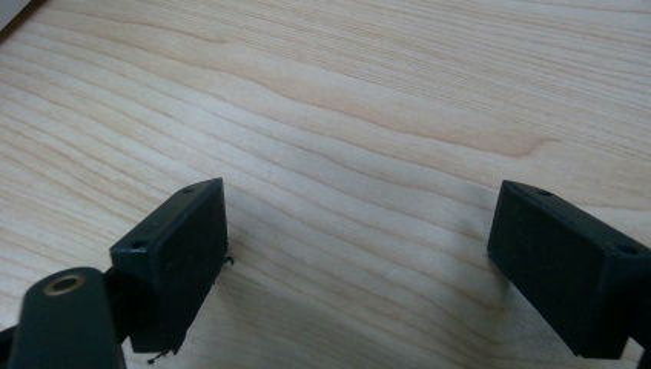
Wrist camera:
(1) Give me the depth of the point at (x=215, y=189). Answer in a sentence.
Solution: The range from the camera to the point at (x=215, y=189) is 0.092m.
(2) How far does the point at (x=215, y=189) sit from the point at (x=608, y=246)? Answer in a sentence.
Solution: The Euclidean distance from the point at (x=608, y=246) to the point at (x=215, y=189) measures 0.089m.
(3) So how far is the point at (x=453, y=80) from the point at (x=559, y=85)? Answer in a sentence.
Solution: The straight-line distance between the point at (x=453, y=80) and the point at (x=559, y=85) is 0.044m.
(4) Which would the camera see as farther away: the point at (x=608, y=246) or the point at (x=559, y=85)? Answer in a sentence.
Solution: Between the point at (x=608, y=246) and the point at (x=559, y=85), the more distant from the lens is the point at (x=559, y=85).
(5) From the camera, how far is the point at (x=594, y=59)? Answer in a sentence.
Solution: As far as I can tell, the point at (x=594, y=59) is 0.144m from the camera.
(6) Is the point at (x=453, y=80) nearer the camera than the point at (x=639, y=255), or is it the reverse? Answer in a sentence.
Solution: In the comparison between the point at (x=453, y=80) and the point at (x=639, y=255), the closer to the camera is the point at (x=639, y=255).
